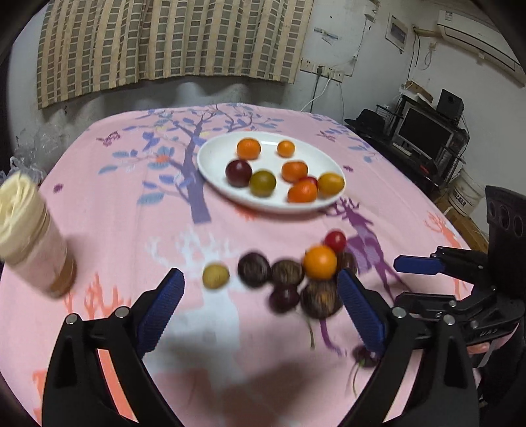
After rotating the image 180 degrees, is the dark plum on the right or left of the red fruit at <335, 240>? right
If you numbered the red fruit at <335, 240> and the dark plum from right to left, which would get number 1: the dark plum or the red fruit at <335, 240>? the red fruit
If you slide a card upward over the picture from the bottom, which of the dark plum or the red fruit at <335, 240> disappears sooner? the red fruit
